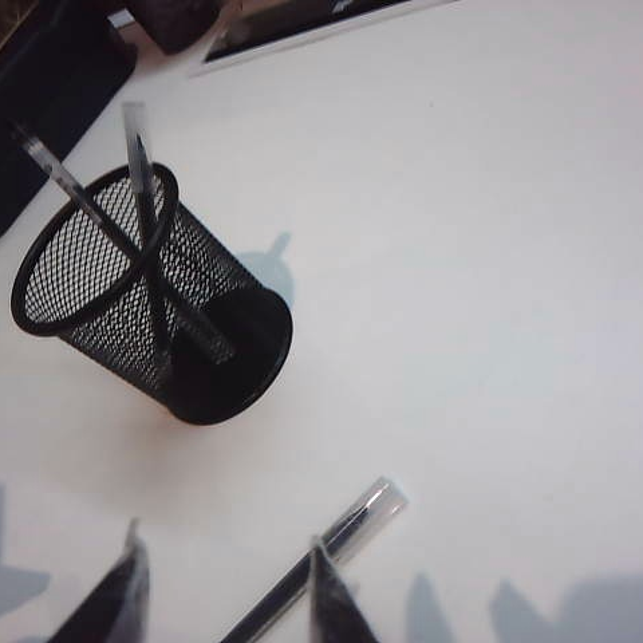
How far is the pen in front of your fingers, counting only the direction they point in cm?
8.9 centimeters
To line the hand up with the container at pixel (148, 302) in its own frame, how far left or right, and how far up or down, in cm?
left by 4.8 centimeters / down by 3.9 centimeters
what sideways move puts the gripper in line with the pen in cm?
right by 3.0 centimeters
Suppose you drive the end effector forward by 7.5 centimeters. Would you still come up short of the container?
yes
